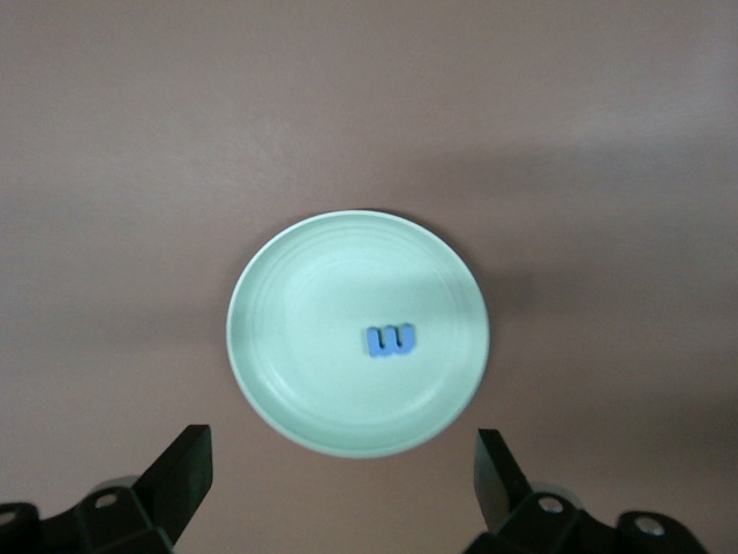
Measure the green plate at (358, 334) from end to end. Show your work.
Real size ≈ 20.0 cm
Edges: (227, 334), (488, 334)
Size in pixels = 488 − 227 = 261 px
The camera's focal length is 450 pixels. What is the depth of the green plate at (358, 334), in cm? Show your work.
Distance = focal length × real size / size in pixels = 450 × 20.0 / 261 = 34.5 cm
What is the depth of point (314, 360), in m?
0.367
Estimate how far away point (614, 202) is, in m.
0.337
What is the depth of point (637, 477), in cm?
39.4
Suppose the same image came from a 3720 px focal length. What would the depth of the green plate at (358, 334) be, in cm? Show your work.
Distance = focal length × real size / size in pixels = 3720 × 20.0 / 261 = 285.1 cm
